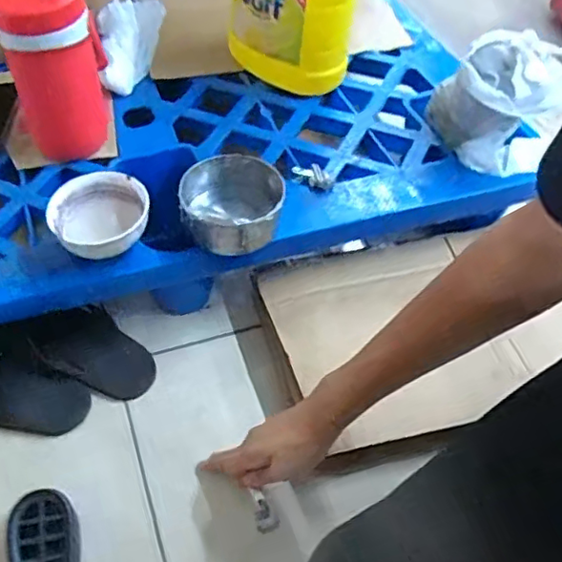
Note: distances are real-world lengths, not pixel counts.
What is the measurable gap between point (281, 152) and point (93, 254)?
0.308m

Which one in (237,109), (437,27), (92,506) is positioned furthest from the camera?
(437,27)

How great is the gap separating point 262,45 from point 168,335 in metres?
0.430

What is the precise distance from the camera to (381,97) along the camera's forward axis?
89.6 centimetres

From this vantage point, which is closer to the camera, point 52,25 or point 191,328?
point 52,25

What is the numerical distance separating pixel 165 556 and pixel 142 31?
748 millimetres

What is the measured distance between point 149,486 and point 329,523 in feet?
0.668

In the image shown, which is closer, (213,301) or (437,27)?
(213,301)

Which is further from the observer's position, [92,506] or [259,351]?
[259,351]

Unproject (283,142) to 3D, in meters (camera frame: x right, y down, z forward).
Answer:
(-0.001, -0.186, 0.805)

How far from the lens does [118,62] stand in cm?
86.5

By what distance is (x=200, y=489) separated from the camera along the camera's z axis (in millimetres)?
643

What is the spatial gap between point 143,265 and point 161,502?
10.73 inches

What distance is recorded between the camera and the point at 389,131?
0.853m

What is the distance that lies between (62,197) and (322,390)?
36.5 cm

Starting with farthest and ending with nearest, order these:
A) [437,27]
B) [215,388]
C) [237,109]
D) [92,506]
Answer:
1. [437,27]
2. [237,109]
3. [215,388]
4. [92,506]

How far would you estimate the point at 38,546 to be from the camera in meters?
0.548

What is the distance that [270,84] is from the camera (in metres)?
0.895

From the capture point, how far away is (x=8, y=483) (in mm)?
611

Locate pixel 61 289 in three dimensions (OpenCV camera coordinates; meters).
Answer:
(-0.250, 0.010, 0.623)

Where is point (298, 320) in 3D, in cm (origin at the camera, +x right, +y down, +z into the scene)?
(1.8, 5.0, 73.1)

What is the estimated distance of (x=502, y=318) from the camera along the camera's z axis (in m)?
0.497

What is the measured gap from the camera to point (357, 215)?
2.389ft
